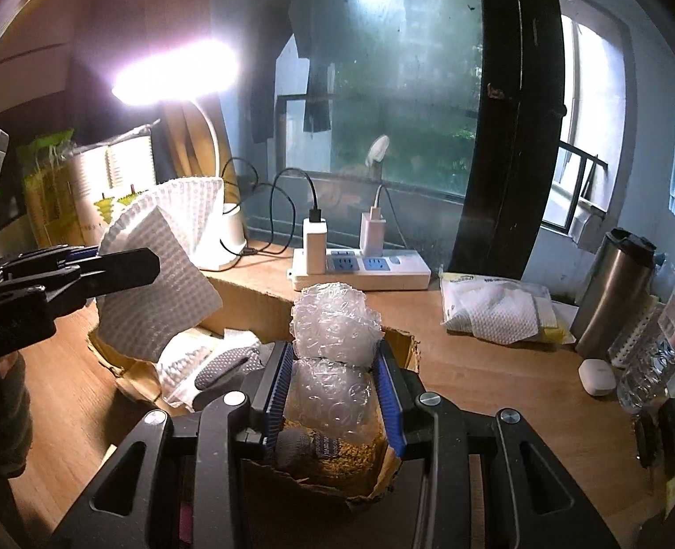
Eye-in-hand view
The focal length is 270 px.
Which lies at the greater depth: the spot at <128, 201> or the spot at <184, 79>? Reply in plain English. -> I'd go with the spot at <128, 201>.
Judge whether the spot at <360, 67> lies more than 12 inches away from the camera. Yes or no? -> Yes
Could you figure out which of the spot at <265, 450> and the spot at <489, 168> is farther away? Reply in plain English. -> It's the spot at <489, 168>.
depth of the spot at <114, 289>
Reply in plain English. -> It's roughly 3.9 inches from the lens.
